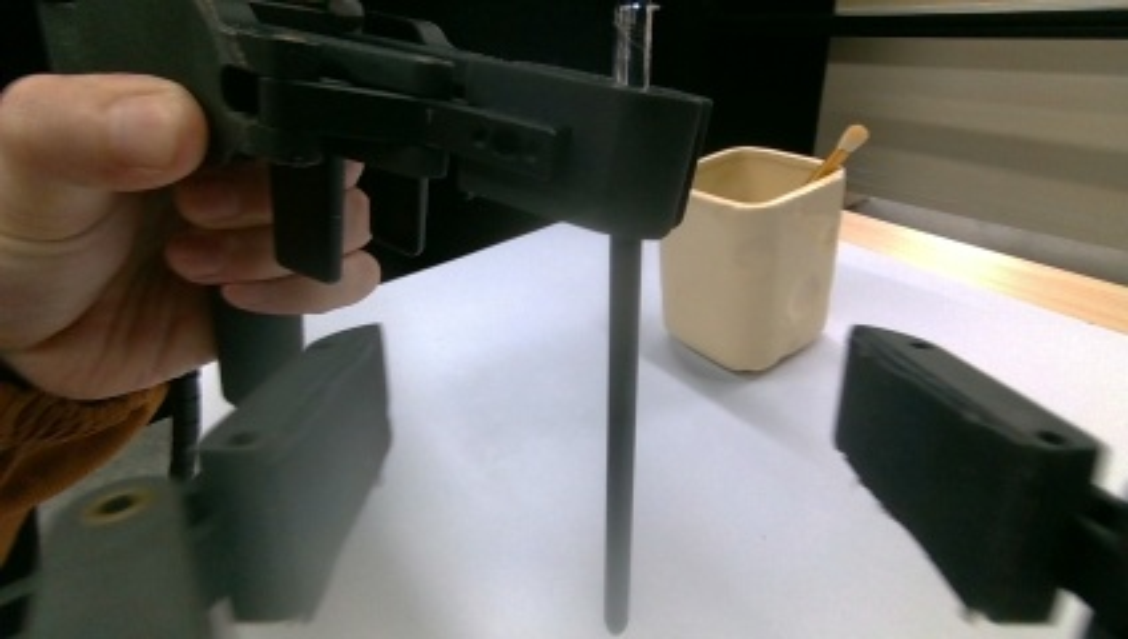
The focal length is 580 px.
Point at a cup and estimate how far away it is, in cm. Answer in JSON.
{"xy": [754, 251], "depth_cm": 29.7}
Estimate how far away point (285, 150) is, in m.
0.097
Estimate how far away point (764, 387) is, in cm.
33.5
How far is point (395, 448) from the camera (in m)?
0.332
